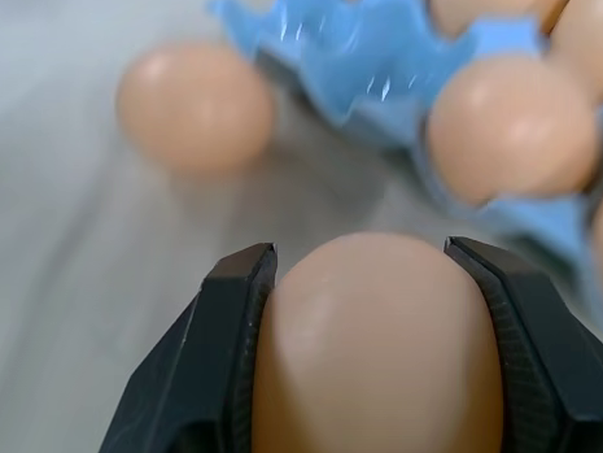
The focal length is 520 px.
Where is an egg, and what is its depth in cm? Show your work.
Pixel: (196, 108)
Opposite edges: (117, 109), (275, 109)
Span in pixels = 275 - 117 = 158 px
Real span ≈ 4.6 cm
Depth = focal length * real span / span in pixels = 520 * 4.6 / 158 = 15.1 cm
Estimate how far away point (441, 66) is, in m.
0.160
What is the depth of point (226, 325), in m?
0.067
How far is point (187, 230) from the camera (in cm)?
16.2
